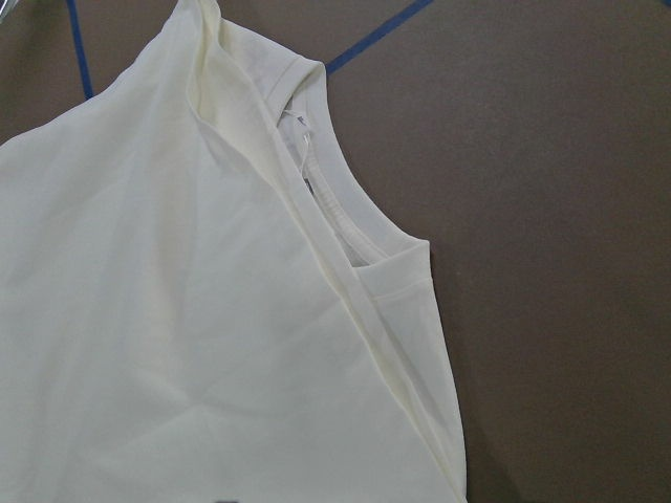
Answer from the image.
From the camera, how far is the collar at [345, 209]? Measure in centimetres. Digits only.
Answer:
30.8
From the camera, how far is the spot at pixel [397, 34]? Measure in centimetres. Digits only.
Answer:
34.1
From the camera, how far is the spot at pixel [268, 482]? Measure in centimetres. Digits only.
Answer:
27.1
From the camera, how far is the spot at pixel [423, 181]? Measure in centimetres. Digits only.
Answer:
29.5
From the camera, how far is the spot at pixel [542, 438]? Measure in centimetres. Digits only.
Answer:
22.6
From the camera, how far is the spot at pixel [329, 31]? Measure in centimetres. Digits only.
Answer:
36.8
